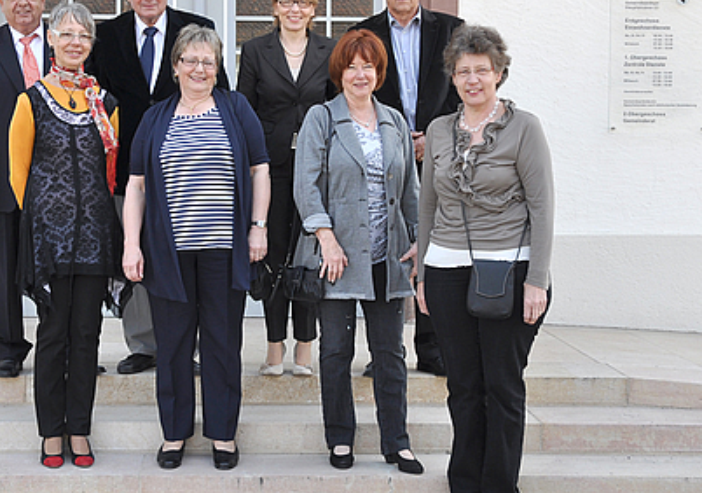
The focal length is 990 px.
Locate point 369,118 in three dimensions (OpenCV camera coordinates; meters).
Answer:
(0.07, -0.52, 3.96)

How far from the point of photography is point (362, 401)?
4.50 meters

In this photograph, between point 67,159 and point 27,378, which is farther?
point 27,378

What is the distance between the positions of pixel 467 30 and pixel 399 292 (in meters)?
1.04

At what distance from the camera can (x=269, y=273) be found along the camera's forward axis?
4.25m

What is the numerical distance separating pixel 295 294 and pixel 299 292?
0.07ft

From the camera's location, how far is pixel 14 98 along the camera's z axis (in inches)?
166

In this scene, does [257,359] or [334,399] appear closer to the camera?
[334,399]

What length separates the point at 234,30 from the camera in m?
6.33

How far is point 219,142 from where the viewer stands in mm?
3794

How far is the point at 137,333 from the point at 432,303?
5.35ft

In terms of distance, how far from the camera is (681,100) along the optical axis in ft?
20.7

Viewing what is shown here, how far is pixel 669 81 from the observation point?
20.6ft

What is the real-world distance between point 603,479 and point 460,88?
1.67 m

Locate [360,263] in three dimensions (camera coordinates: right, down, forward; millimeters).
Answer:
(36, 64, 3842)

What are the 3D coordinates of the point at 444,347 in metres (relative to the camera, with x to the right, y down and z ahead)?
(0.34, 0.37, 3.73)

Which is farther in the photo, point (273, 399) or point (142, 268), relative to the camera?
point (273, 399)

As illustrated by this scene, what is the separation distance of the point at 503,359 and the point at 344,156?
97cm

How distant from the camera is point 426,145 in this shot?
149 inches

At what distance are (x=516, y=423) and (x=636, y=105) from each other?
3247 millimetres

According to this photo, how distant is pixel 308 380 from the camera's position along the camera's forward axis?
4533mm
